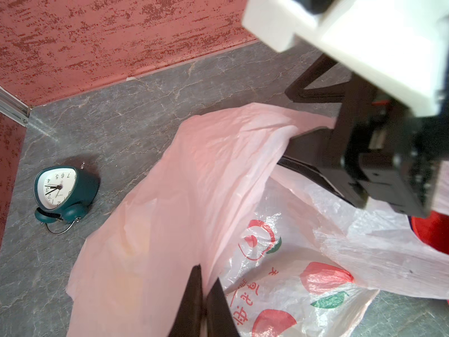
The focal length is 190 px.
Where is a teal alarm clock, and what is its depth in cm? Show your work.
Location: (66, 187)
Endpoints: (41, 171), (84, 216)
Span in pixels = sqrt((84 - 41)**2 + (216 - 171)**2) = 62 px
Actual span ~ 10.9 cm
Depth = focal length * actual span / span in pixels = 190 * 10.9 / 62 = 33.4 cm
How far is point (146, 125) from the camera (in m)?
0.412
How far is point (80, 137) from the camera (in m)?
0.428
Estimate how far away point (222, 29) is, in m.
0.442
